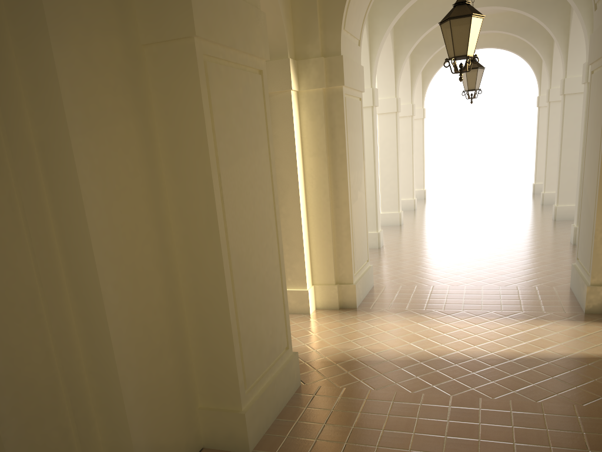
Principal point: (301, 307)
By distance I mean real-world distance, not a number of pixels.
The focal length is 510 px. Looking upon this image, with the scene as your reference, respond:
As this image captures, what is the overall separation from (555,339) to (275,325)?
3919 millimetres

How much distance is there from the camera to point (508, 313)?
26.2 feet

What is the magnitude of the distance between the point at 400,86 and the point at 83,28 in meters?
18.0

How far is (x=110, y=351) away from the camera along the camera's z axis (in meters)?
3.78

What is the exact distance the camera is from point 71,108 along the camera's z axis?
3340mm

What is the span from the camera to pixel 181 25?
385 cm

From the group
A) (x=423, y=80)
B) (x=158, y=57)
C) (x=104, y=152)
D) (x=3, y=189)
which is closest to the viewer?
(x=3, y=189)

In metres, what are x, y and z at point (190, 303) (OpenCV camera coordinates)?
(-1.00, -0.04, 4.63)

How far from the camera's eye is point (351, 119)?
8.49 meters

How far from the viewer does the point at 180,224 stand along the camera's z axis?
4414 millimetres

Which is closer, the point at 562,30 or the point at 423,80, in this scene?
the point at 562,30

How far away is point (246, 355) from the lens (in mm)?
4854

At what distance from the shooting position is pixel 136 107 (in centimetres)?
396

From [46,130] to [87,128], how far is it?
25cm

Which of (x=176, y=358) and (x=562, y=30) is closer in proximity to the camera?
(x=176, y=358)

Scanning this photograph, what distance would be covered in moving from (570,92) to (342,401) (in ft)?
44.0

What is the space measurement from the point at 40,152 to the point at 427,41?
1870cm

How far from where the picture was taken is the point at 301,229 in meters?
8.42

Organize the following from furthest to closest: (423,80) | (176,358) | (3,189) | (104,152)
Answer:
(423,80), (176,358), (104,152), (3,189)

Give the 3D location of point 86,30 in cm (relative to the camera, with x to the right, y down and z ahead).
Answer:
(-144, -186, 345)

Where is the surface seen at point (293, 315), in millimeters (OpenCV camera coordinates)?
(-136, 128, 8803)

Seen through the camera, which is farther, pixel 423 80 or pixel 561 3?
pixel 423 80

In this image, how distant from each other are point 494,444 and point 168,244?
3411 millimetres
